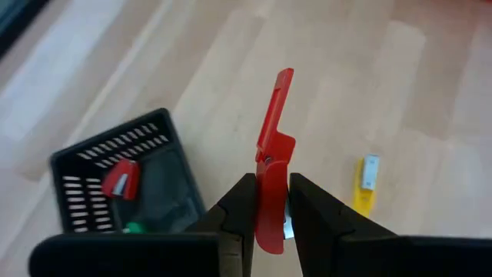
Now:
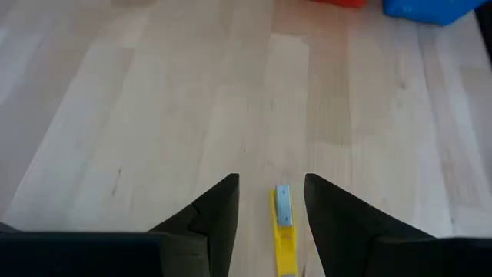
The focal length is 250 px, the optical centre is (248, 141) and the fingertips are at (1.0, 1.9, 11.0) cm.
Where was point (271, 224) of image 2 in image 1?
[352, 186]
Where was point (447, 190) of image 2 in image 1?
out of view
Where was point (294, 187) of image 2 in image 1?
[382, 160]
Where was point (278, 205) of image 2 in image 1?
[364, 171]
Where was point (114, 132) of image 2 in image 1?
[240, 87]
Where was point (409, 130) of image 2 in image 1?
out of view
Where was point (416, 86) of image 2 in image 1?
out of view
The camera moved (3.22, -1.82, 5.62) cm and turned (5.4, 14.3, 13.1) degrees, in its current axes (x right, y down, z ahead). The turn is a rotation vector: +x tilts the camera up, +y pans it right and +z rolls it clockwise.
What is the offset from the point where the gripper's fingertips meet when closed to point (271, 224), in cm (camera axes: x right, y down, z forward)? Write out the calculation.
Match in image 1: (352, 186)
Lens distortion: small
With the camera's turn undone = (352, 186) rotated by (-5.4, -14.3, -13.1) degrees = (295, 190)
Shift in y = 190 - 224 = -34 px
Pixels from centre = 190 - 141 = 49 px
Depth = (focal length * move down - pixels from centre * move ahead) / shift = (250 * (-1.82) - 49 * 5.62) / (-34) = (-455 - 275.38) / (-34) = -730.38 / (-34) = 21.5 cm
Right of the camera = (x - centre x) * depth / focal length = (271 - 248) * 21.5 / 250 = 2.0 cm
Down from the camera = (y - centre y) * depth / focal length = (224 - 141) * 21.5 / 250 = 7.1 cm
Offset = (right, down, depth) - fingertips = (2.0, 7.1, 21.5) - (1.0, 1.9, 11.0) = (1.0, 5.2, 10.5) cm
If I closed now, would that point be between the fingertips? no
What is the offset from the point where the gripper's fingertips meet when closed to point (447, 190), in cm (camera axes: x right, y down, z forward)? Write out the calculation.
Match in image 1: out of view, so can't triangulate
Depth ~ 23.8 cm
Right of the camera ~ 19.2 cm
Down from the camera ~ 4.7 cm
Offset = (right, down, depth) - fingertips = (19.2, 4.7, 23.8) - (1.0, 1.9, 11.0) = (18.2, 2.8, 12.8) cm
If I closed now, would that point be between the fingertips? no
